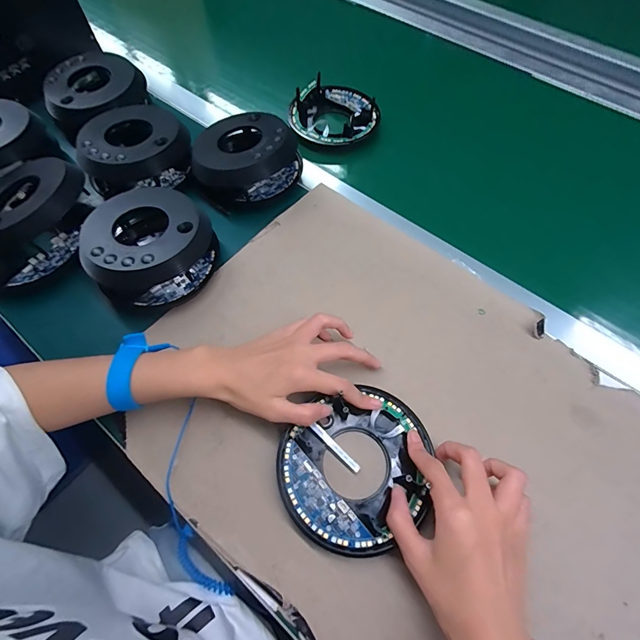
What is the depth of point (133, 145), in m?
0.41
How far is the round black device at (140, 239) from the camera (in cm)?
37.8
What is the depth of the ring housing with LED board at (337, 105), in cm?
51.3
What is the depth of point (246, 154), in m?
0.42
